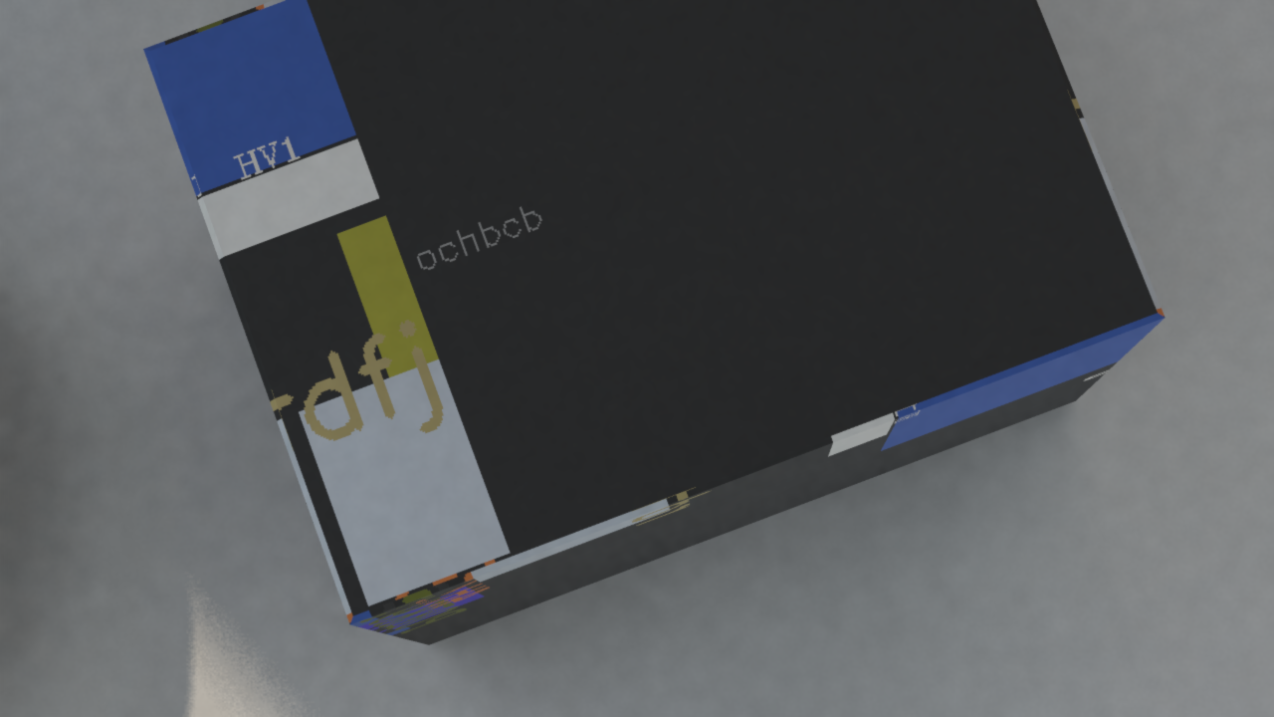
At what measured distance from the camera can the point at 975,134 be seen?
0.352 m

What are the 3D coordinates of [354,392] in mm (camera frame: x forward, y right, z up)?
(350, -35, -4)

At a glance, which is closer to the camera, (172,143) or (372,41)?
(372,41)

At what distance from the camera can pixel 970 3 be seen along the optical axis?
0.354 m

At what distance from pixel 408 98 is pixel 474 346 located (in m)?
0.033

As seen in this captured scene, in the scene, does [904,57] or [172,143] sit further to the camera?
[172,143]

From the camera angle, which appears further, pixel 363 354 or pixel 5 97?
pixel 5 97

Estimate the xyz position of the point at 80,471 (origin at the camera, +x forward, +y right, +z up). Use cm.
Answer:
(44.4, -8.7, -1.8)

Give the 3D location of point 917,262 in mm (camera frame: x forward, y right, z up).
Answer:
(350, 35, 12)

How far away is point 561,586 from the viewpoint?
1.373ft

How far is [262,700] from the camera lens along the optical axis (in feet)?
1.438

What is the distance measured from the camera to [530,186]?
353mm

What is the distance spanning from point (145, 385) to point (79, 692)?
0.049 metres

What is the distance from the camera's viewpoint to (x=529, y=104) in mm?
354

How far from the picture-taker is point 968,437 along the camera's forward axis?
1.413 ft

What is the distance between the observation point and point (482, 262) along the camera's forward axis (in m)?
0.352

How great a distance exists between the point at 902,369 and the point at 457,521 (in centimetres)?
5.8

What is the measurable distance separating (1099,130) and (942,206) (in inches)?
4.04

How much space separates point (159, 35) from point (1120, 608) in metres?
0.177

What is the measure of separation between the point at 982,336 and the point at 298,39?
9.3 cm

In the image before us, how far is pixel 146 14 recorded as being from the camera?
0.453 m
